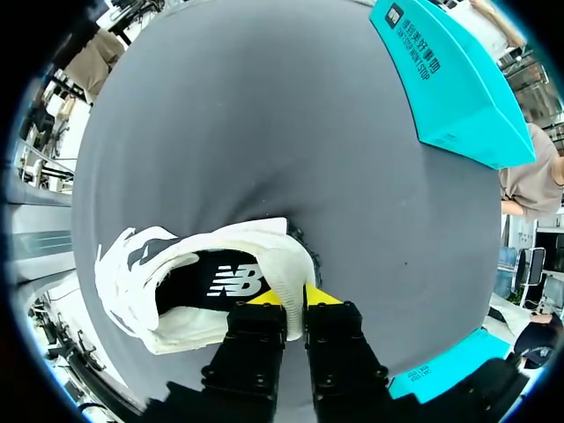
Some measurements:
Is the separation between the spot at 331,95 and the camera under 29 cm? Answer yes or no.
Yes.

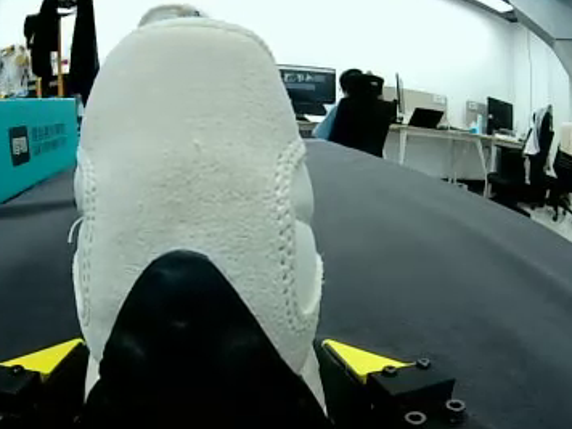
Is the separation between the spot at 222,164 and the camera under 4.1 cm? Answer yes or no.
No.

